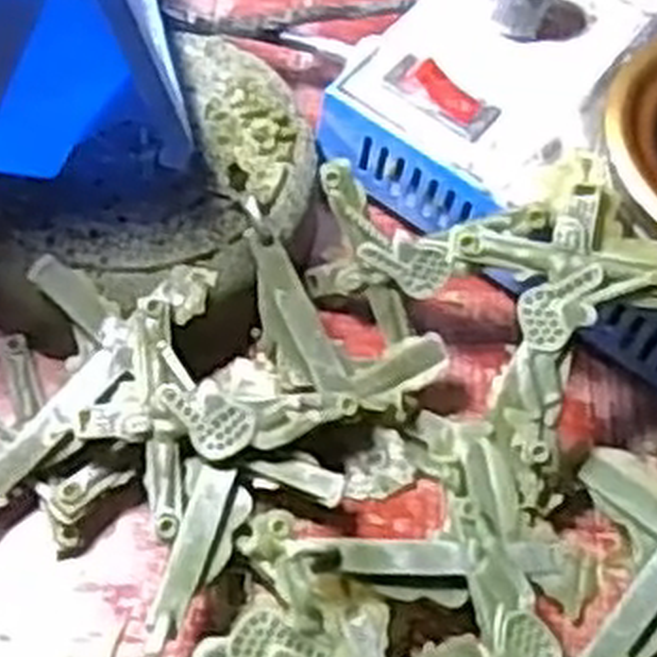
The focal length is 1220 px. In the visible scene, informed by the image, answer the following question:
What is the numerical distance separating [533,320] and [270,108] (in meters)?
0.10

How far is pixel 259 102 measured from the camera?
0.34m

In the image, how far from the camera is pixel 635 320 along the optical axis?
329 mm

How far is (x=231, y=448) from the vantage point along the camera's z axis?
11.89 inches

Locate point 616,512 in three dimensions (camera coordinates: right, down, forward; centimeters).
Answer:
(7.3, 4.6, 32.3)

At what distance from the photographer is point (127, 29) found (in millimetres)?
262

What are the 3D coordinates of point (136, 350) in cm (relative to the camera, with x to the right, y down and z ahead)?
(-4.8, 0.5, 30.6)

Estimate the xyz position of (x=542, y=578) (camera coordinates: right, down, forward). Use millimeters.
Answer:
(52, 61, 313)

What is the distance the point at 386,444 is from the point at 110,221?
9.2cm

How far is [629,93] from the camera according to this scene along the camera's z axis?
32.0cm

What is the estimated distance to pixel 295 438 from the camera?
1.008 ft

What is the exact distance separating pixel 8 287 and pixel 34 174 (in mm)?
31

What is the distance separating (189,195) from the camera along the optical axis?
32.1cm

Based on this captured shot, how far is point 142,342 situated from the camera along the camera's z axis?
304 millimetres

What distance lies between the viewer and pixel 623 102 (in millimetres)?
318
